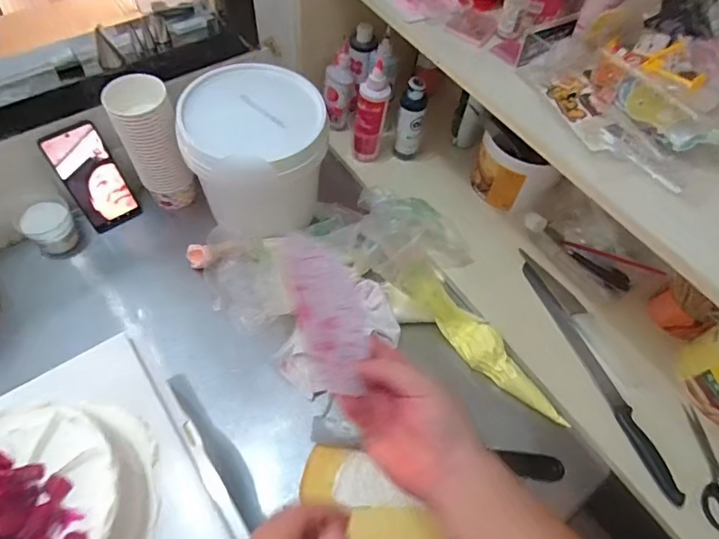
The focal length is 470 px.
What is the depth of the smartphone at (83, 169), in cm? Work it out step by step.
Opposite edges: (62, 129), (118, 225)
Real size across the view ≈ 16.9 cm
Size in the image = √((118 − 62)² + (225 − 129)²) = 111 px
Depth = focal length × real size ÷ size in the image = 470 × 16.9 ÷ 111 = 71.6 cm
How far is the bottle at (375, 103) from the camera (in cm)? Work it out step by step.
Opposite edges: (381, 58), (360, 161)
Real size across the view ≈ 17.8 cm
Size in the image = √((381 − 360)² + (161 − 58)²) = 105 px
Depth = focal length × real size ÷ size in the image = 470 × 17.8 ÷ 105 = 79.7 cm
